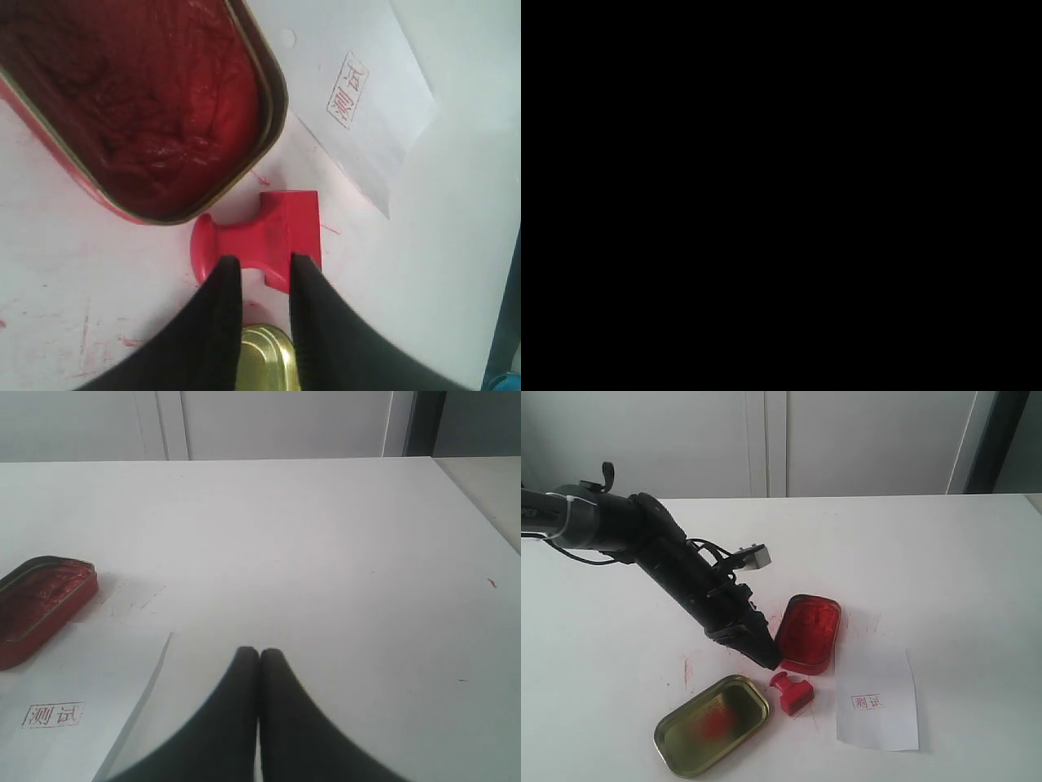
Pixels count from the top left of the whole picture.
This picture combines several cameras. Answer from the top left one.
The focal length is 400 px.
**From the jaws, how far left or right is the stamp at column 273, row 229?**
4 mm right

**From the jaws, how far left or right is the tin at column 147, row 107?**
40 mm left

**Could you tell me the side and height adjustment to line the gripper up with the lid at column 264, row 358?**
1 mm right, then 61 mm down

